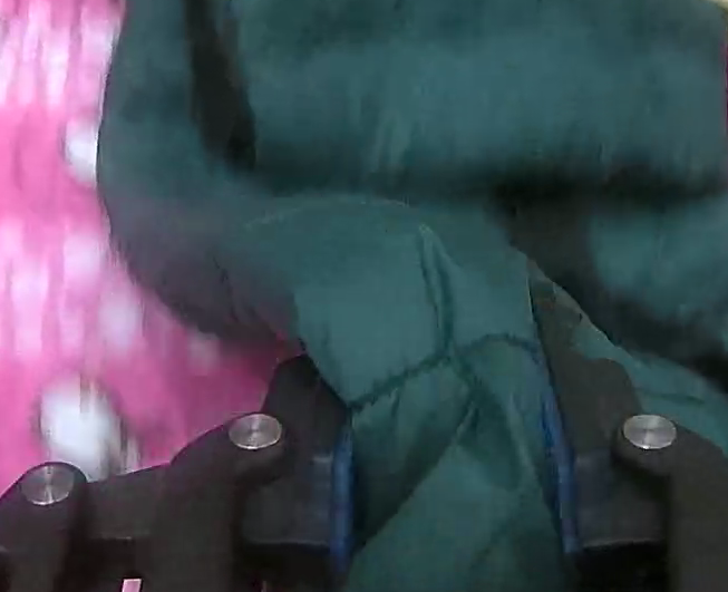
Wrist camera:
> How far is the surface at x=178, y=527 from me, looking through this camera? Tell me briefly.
Roughly 8 cm.
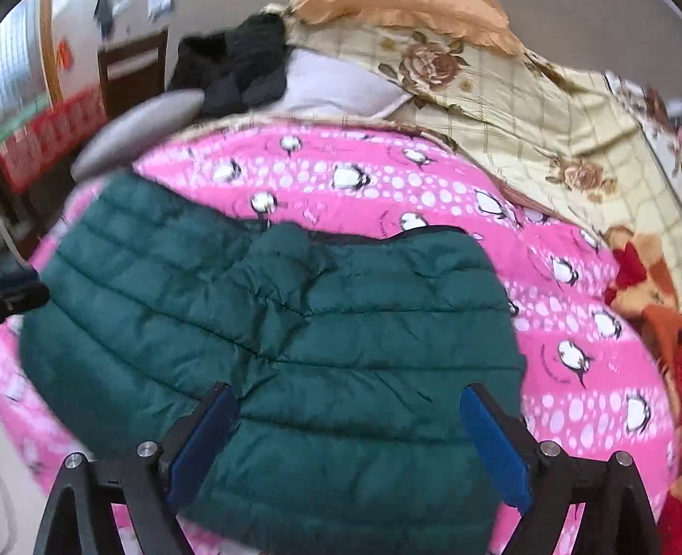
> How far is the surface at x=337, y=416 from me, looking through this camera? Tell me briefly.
Roughly 15 cm.
